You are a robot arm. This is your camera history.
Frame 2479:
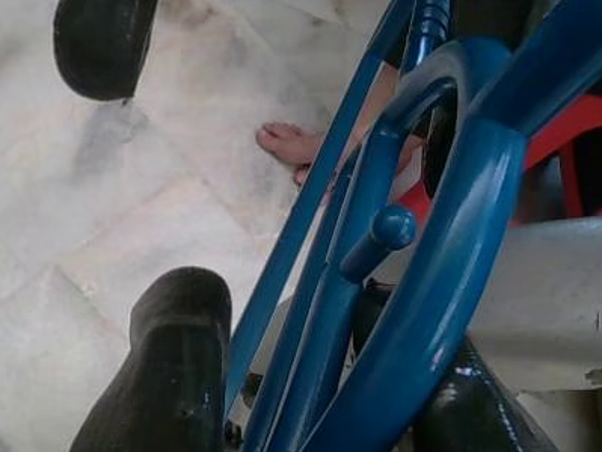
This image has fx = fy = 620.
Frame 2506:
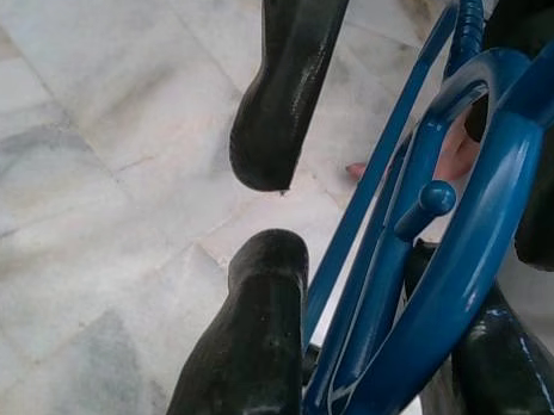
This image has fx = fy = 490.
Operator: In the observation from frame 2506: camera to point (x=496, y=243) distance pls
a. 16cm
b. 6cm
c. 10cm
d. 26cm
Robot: b. 6cm
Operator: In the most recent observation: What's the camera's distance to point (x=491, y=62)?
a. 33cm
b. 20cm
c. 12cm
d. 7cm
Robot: d. 7cm
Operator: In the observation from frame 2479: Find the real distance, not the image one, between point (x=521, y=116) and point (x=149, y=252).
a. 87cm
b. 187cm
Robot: a. 87cm
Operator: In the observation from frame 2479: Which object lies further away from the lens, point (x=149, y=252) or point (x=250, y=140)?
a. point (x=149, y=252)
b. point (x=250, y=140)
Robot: b. point (x=250, y=140)
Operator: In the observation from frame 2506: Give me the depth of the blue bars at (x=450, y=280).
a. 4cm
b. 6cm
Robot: b. 6cm
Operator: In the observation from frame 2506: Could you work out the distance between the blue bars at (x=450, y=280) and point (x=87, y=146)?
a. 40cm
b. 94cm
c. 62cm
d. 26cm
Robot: b. 94cm
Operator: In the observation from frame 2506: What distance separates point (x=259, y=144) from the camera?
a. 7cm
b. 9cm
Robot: b. 9cm
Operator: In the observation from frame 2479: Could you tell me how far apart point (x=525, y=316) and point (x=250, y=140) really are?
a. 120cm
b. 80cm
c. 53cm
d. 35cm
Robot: b. 80cm
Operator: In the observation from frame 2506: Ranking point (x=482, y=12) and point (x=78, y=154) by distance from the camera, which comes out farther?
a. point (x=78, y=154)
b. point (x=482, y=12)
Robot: a. point (x=78, y=154)
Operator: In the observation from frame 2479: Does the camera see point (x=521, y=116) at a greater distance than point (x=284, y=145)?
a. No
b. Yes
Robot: a. No
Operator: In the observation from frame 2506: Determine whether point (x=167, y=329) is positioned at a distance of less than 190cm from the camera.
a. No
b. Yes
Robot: b. Yes
